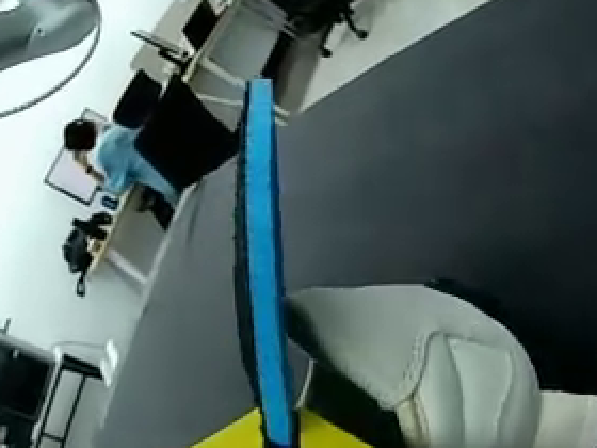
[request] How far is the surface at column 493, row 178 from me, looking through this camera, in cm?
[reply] 24.4 cm
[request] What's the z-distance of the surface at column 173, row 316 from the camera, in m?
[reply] 0.619 m
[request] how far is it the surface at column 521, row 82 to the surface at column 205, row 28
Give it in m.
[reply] 3.135 m
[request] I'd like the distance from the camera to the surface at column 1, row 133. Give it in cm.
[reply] 252.0 cm
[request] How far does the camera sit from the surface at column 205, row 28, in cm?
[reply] 298.4 cm
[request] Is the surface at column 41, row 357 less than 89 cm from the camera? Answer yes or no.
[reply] no
